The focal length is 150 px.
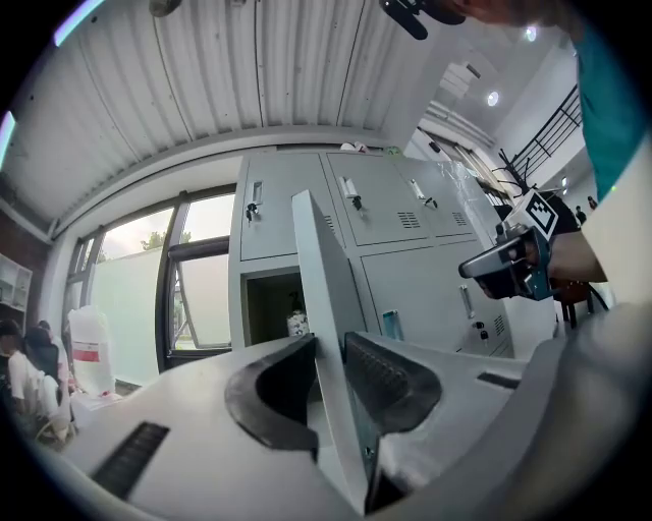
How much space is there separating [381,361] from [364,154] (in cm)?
71.9

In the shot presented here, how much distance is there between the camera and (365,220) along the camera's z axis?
16.91 inches

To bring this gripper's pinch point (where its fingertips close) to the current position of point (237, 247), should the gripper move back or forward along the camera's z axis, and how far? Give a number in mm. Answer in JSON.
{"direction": "forward", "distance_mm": 237}

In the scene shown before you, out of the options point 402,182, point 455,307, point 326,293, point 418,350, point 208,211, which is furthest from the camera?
point 208,211

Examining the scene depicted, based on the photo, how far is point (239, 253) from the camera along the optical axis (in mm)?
342

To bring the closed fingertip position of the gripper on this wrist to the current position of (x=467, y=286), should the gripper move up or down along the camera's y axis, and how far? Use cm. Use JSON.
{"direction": "down", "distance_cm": 3.8}

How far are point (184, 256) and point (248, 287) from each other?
119.1cm

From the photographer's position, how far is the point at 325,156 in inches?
20.78

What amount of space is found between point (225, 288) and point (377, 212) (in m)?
1.204

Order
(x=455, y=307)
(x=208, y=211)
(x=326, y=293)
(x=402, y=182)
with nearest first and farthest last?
(x=326, y=293)
(x=455, y=307)
(x=402, y=182)
(x=208, y=211)

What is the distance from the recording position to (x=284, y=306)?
0.455m

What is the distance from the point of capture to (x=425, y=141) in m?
1.835

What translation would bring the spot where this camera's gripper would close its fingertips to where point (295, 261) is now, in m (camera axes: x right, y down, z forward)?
(-0.082, -0.048, 0.245)

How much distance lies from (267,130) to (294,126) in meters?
0.264

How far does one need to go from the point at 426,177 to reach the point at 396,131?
110.8cm

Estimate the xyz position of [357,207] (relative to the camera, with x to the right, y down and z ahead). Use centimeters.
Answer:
(8.2, -14.3, 40.8)

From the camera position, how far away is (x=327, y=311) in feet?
0.355

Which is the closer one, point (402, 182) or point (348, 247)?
point (348, 247)

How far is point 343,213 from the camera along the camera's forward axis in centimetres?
42.8

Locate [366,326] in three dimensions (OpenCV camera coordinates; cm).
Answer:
(8.6, 15.0, 31.9)

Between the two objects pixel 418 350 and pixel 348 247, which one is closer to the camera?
pixel 418 350

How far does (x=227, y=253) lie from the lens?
1.132 metres

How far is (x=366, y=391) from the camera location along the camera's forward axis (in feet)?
0.259

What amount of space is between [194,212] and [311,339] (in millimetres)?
1819

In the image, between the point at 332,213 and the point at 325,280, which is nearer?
the point at 325,280

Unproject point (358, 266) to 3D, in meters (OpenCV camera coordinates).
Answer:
(0.075, 0.019, 0.372)

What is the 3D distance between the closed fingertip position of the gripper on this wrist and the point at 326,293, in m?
0.029
